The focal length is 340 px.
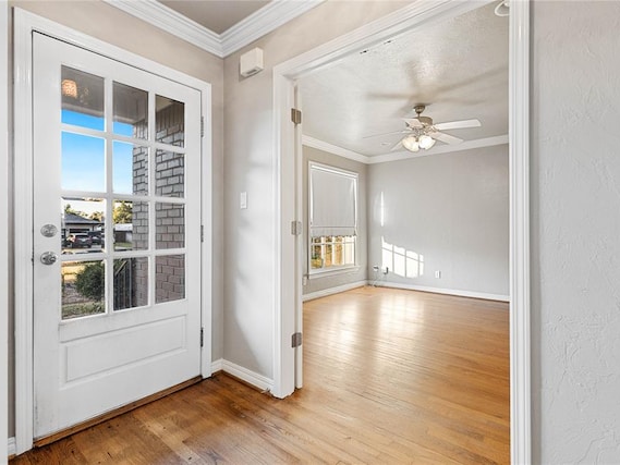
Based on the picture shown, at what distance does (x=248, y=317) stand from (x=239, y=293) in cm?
19

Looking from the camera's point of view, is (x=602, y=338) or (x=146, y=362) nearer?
(x=602, y=338)

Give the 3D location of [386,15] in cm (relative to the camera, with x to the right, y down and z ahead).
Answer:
(37, -106, 164)

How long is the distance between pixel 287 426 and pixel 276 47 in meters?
2.26

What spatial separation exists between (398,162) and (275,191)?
452 cm

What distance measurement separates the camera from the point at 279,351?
2108 mm

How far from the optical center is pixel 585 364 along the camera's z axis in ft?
3.85

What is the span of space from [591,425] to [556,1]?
1.52 metres

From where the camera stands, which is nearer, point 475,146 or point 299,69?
point 299,69

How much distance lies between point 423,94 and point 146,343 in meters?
3.37

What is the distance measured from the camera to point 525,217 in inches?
50.1

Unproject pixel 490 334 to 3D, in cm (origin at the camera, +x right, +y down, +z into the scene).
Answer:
(186, 105, 345)

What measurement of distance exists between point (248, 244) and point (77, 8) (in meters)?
1.63

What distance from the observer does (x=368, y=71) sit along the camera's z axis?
9.85 feet

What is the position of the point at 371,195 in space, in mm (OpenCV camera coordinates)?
(1191, -720, 6529)

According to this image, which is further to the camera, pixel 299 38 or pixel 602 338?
pixel 299 38

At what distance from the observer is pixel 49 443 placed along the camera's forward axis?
167cm

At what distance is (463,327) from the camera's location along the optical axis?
12.2 ft

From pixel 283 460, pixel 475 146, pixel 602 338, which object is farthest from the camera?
pixel 475 146

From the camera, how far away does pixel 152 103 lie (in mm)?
2135

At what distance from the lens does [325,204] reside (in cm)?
562

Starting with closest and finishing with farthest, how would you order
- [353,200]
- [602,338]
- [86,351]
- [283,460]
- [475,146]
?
[602,338]
[283,460]
[86,351]
[475,146]
[353,200]

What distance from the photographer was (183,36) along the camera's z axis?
89.4 inches
